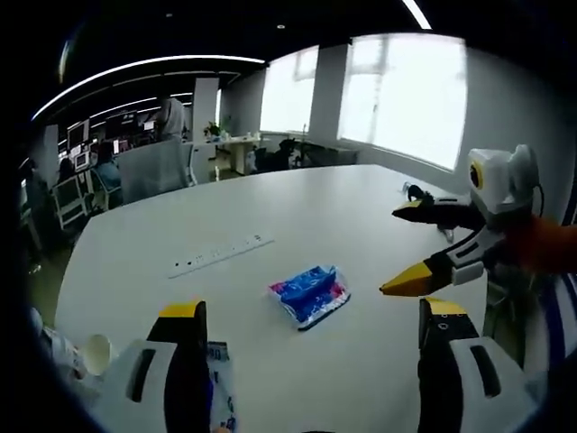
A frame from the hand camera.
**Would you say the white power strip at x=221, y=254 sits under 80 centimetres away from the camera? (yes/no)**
Yes.

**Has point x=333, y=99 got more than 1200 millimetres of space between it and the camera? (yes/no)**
Yes.

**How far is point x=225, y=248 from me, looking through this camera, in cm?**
44.9 centimetres from the camera.

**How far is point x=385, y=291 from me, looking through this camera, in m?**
Approximately 0.131 metres.

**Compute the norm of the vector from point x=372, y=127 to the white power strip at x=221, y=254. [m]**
roughly 2.493 metres

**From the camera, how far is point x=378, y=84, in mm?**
Its depth is about 1929 millimetres.

